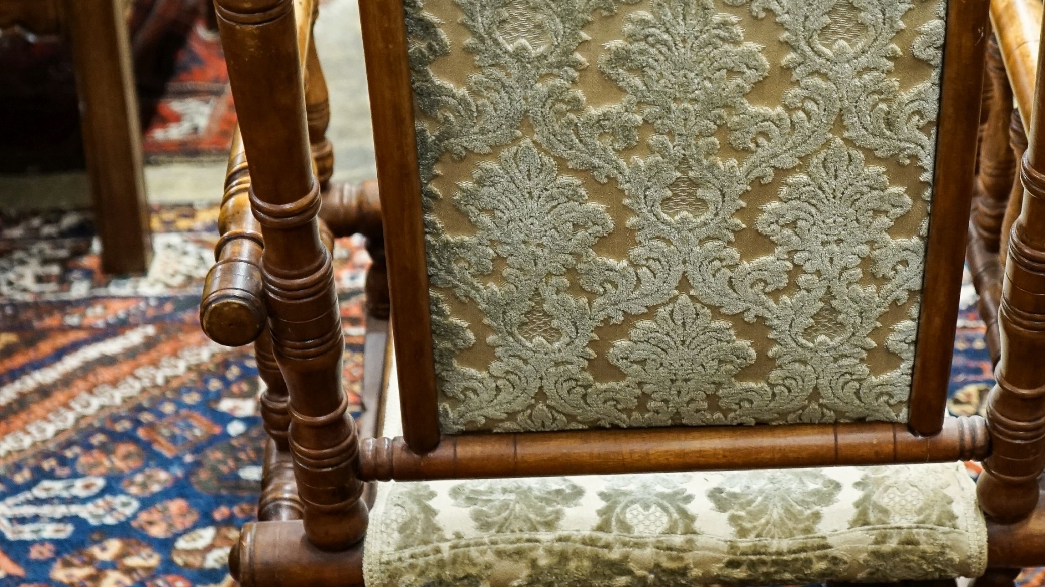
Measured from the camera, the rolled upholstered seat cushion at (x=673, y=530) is 1.746 metres away.
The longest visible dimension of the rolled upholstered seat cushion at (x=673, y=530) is 0.388 metres.
